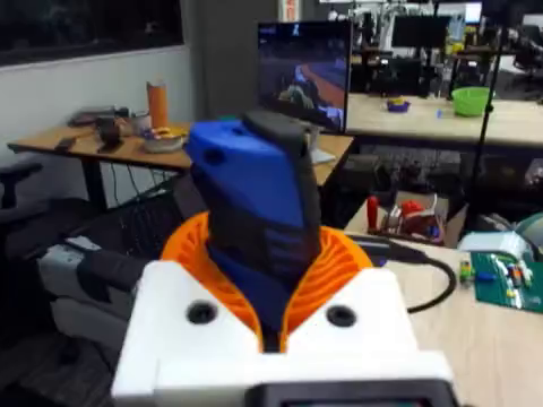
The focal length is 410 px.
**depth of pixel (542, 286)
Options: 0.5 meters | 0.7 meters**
0.7 meters

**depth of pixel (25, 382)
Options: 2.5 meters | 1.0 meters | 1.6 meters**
1.6 meters

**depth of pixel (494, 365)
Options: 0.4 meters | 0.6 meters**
0.6 meters

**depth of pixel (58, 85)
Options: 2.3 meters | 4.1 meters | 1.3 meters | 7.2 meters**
2.3 meters

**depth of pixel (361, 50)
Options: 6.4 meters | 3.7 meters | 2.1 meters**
3.7 meters

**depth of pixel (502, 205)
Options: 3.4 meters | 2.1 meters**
2.1 meters

